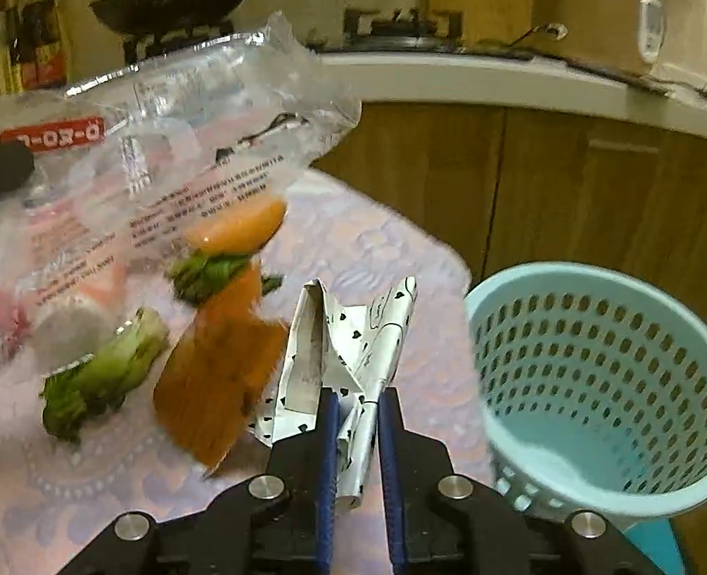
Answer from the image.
<question>Can you see whether the point at column 618, row 166 or the point at column 283, row 264 is farther from the camera?</question>
<answer>the point at column 618, row 166</answer>
<question>Between the point at column 328, row 410 and the point at column 600, row 202, which is further from where the shot was taken?</question>
<answer>the point at column 600, row 202</answer>
<question>How far does the folded patterned paper at column 354, row 350 sit from the blue basket at column 608, row 392?</question>
<answer>around 40.6 cm</answer>
